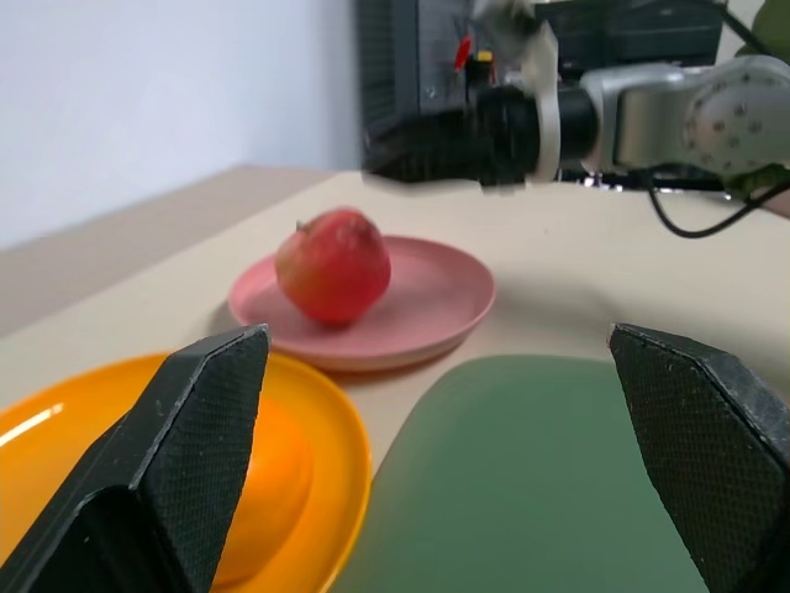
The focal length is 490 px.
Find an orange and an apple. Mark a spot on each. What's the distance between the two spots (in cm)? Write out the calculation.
Orange: at (274, 493), depth ~ 18.3 cm
Apple: at (333, 266), depth ~ 30.1 cm
Difference in the image plane ~ 9.4 cm
Depth difference = 30.1 - 18.3 = 11.8 cm
Total distance = sqrt(difference in the image plane**2 + depth difference**2) = sqrt(9.4**2 + 11.8**2) = 15.1 cm
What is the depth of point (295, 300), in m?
0.32
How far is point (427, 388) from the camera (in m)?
0.29
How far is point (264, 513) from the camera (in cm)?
17.8
